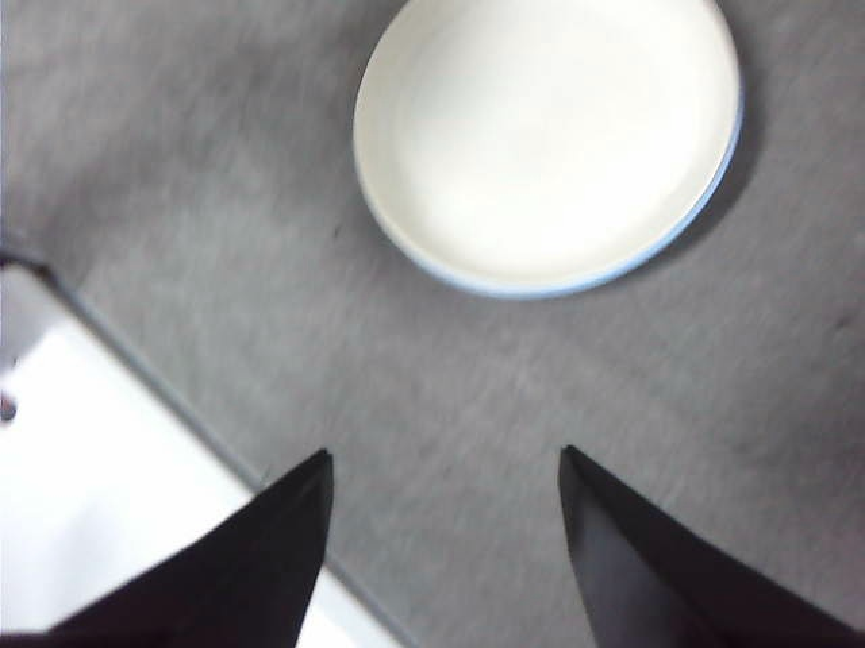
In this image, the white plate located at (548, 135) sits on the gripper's right.
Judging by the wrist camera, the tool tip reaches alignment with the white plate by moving up.
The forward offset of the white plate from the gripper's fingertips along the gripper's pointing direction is ten inches.
